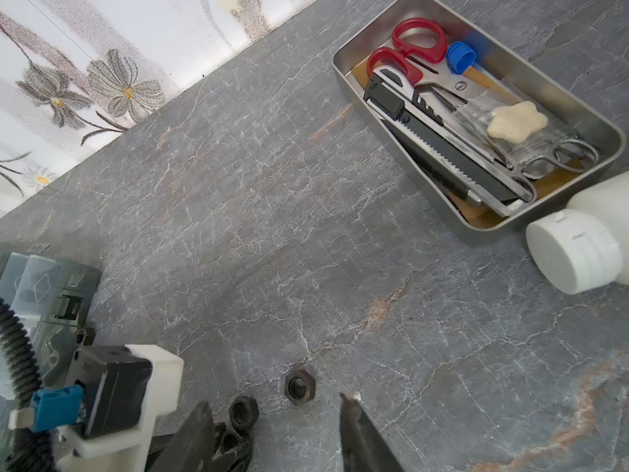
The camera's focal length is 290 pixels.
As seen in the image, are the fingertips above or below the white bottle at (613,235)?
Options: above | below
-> below
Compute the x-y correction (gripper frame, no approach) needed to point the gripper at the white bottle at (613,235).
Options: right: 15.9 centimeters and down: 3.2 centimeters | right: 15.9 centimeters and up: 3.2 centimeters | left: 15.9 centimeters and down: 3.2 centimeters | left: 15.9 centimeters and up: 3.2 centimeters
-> right: 15.9 centimeters and up: 3.2 centimeters
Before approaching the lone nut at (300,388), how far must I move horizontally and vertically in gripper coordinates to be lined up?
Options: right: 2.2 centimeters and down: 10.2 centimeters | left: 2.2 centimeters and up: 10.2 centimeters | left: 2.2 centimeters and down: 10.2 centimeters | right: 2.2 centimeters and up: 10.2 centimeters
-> right: 2.2 centimeters and down: 10.2 centimeters
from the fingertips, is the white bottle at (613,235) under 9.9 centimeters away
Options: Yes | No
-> No
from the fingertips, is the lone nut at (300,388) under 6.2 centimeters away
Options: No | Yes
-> No
